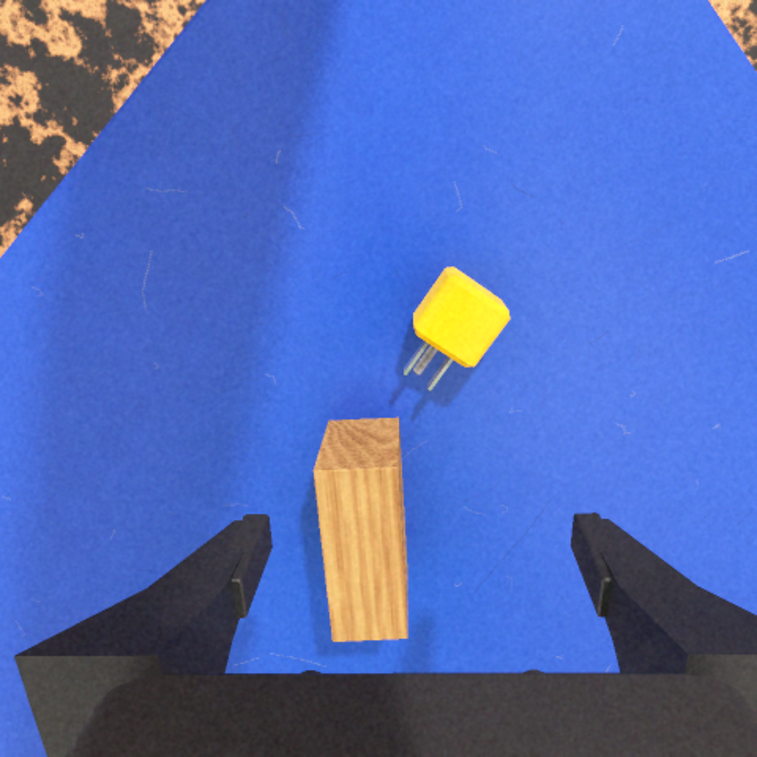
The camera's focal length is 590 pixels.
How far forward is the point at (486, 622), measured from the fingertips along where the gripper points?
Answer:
4.8 inches along the approach axis.
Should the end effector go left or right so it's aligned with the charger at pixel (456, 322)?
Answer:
My answer: right.
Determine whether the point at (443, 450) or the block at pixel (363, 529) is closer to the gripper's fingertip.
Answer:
Pretty sure it's the block at pixel (363, 529).
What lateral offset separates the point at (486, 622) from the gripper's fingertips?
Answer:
My estimate is 1.5 inches right.
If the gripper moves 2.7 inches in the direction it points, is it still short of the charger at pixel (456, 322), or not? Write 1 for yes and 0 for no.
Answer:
1
